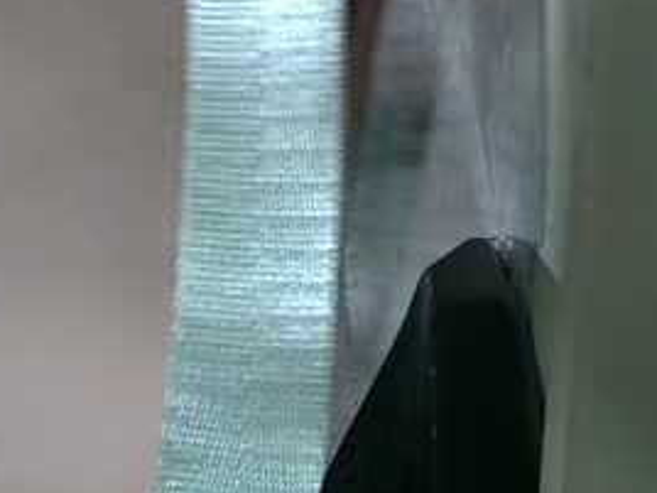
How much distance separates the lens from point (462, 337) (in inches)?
2.92

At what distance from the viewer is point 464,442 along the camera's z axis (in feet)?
0.219

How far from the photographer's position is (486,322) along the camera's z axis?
7.5 centimetres

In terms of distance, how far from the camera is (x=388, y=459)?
2.69 inches

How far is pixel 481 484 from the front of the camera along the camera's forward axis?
2.50 inches

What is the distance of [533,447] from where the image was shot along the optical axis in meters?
0.066

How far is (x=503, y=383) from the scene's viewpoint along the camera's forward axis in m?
0.070

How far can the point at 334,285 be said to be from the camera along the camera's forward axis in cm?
11.0
